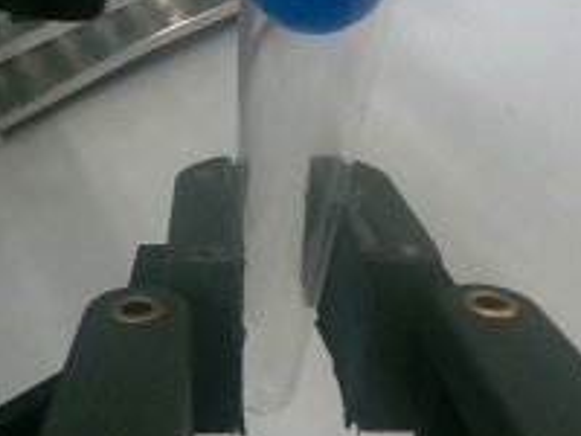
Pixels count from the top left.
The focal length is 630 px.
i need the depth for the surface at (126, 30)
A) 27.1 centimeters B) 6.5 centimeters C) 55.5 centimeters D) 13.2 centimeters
A)
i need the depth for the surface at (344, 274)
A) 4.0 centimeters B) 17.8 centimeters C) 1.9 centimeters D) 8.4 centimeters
D)
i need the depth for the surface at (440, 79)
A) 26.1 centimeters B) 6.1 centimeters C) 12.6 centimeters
A)
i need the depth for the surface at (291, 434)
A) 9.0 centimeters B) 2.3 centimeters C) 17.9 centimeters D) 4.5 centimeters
C)
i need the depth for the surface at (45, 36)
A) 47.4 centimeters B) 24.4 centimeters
B)
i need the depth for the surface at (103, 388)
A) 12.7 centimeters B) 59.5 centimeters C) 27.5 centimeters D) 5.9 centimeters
D)
